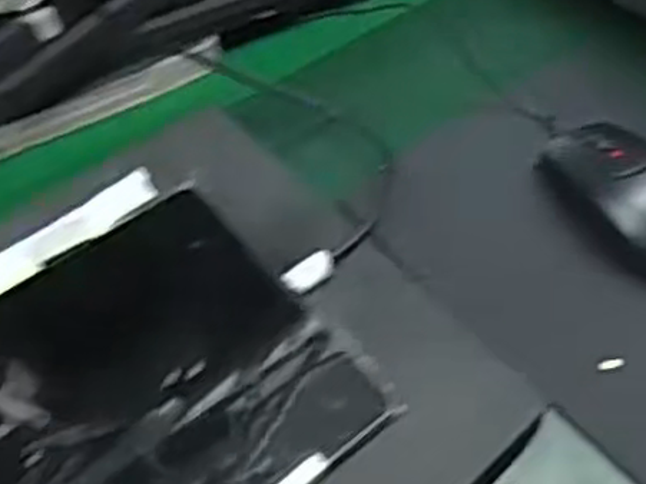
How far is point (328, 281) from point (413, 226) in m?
0.058

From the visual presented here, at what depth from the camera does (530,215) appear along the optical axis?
1.680 ft

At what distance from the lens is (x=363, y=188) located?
1.709 ft

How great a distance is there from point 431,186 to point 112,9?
0.220 m

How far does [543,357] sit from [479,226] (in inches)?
3.12

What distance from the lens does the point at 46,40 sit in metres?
0.553

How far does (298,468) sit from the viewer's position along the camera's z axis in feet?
1.368

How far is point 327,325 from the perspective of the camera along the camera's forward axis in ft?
1.521

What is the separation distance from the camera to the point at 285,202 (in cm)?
51.2

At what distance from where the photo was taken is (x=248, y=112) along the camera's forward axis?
56.1 centimetres

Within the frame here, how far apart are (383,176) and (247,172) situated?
2.91 inches

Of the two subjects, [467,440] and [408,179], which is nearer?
[467,440]

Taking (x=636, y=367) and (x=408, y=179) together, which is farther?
(x=408, y=179)

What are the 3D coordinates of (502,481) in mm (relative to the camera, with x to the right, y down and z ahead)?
(84, 111, 446)

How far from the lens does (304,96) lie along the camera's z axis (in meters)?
0.571

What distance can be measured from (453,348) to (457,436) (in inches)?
1.69

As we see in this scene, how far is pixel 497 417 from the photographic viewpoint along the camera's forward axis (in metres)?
0.453

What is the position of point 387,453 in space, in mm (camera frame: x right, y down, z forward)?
(31, 95, 441)

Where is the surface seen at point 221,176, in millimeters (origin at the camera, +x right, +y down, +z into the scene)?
(-53, -36, 523)

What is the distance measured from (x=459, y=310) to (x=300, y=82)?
189 millimetres
